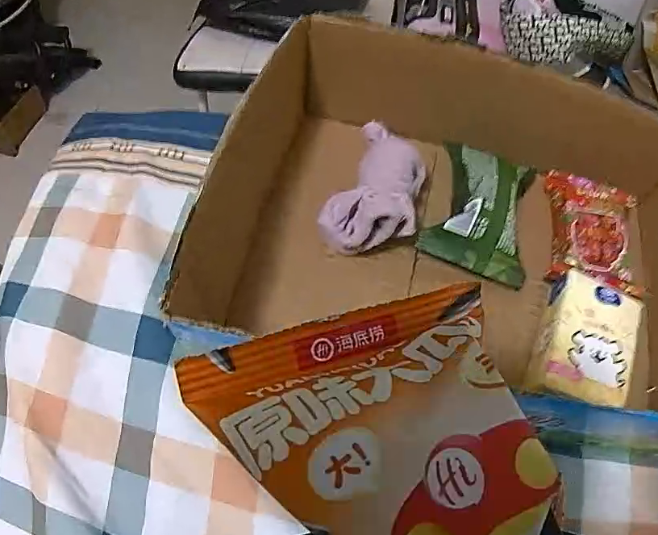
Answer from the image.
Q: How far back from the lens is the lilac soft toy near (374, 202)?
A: 0.321 m
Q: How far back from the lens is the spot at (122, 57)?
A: 1.592 m
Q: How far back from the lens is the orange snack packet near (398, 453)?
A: 0.081 m
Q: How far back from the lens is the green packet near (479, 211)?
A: 0.324 m
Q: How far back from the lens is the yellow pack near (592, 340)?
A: 0.275 m
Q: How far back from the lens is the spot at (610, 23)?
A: 0.961 m
